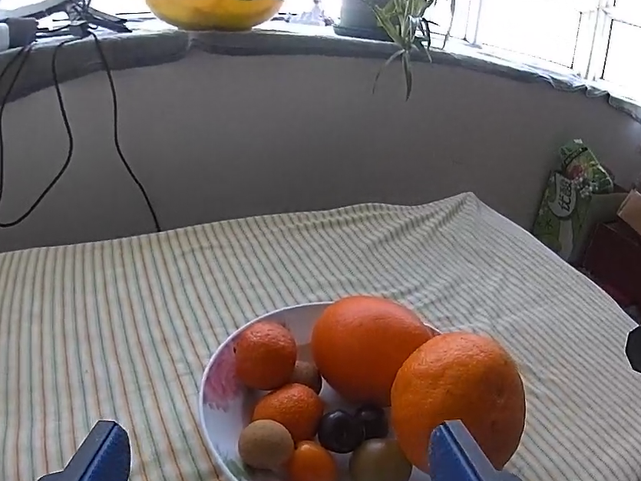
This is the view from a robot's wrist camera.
Relative to the photo, should the potted plant be pushed down or up so it arrives at the round brown fruit at 265,443?
Answer:
Down
camera-relative depth of the yellow bowl at 218,10 versus the round brown fruit at 265,443: farther or closer?
Answer:
Farther
Using the potted plant as the anchor, say whether the yellow bowl at 218,10 is right or left of it in the image.
Answer:
Left
In relation to the potted plant, is the round brown fruit at 265,443 right or left in the image?
Answer:
Left
